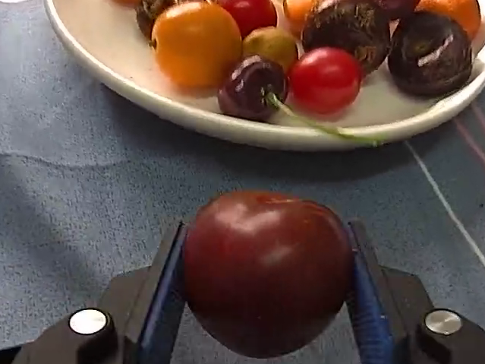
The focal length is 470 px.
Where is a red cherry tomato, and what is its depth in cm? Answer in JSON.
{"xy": [325, 81], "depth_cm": 19.6}
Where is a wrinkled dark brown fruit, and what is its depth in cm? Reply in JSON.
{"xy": [351, 23], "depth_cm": 20.4}
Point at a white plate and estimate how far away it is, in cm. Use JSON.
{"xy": [98, 30], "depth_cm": 22.6}
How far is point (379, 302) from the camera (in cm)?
8.7
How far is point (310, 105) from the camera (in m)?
0.200
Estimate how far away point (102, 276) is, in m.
0.149
